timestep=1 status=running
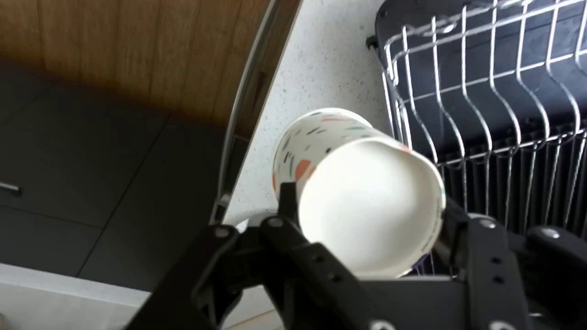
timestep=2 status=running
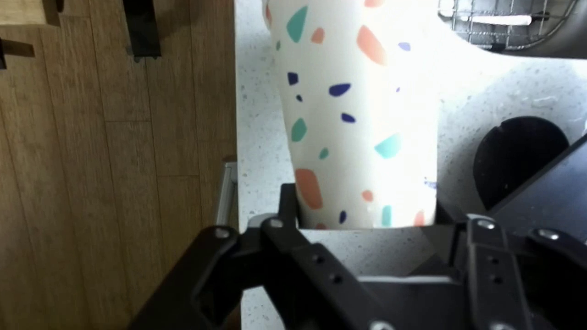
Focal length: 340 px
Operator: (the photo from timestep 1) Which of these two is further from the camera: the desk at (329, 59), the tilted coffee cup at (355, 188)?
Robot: The desk.
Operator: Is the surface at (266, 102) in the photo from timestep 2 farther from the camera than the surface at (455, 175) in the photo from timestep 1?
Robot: No.
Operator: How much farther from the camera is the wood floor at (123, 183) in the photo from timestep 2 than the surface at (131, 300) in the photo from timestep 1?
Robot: 32.8 centimetres.
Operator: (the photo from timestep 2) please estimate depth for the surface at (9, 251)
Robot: 112.6 centimetres.
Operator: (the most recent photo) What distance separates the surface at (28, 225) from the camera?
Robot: 111.5 centimetres.
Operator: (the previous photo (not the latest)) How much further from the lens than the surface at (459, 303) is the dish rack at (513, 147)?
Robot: 26.2 centimetres.
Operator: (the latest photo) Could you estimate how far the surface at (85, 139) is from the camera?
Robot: 107.3 centimetres.
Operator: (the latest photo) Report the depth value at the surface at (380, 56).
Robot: 12.3 centimetres.
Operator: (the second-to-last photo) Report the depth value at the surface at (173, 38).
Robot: 131.2 centimetres.
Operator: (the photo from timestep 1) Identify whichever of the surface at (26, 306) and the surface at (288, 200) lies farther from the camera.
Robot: The surface at (26, 306).
